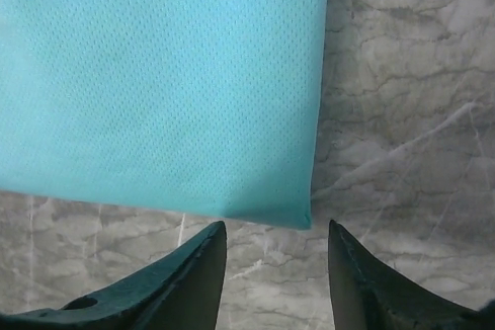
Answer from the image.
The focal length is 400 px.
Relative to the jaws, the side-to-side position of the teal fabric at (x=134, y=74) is 5 centimetres to the left.
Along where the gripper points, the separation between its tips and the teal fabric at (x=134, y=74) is 3 centimetres.
